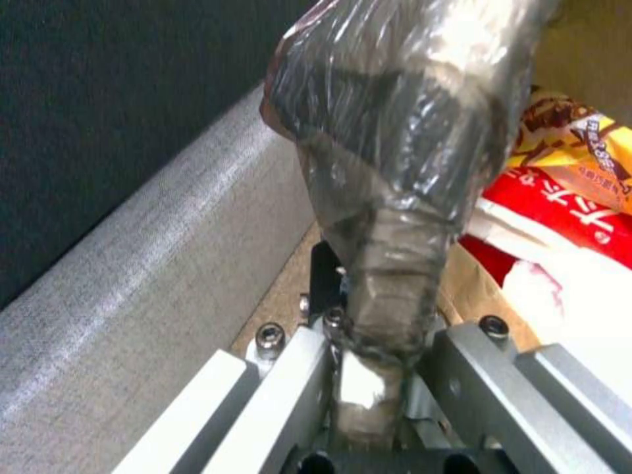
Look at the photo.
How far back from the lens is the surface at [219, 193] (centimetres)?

24.4 centimetres

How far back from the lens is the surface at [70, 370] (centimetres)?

19.6 centimetres

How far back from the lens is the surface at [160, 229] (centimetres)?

22.4 centimetres

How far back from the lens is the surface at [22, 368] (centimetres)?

18.4 centimetres

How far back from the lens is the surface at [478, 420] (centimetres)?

7.4 centimetres

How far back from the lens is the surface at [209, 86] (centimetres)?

23.5 centimetres

